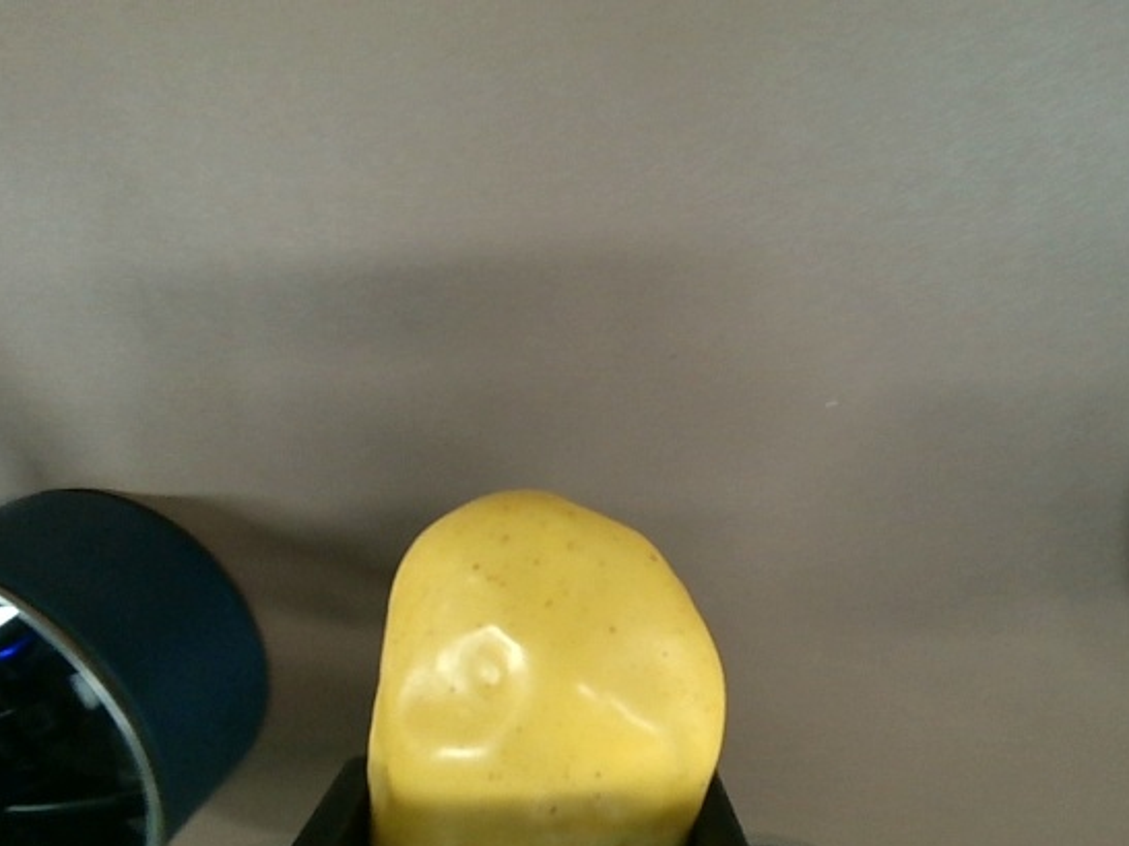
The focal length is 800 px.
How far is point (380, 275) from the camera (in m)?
0.29
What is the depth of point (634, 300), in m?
0.28
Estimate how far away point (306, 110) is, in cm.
28.1
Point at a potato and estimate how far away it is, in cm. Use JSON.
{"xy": [547, 717], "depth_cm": 12.5}
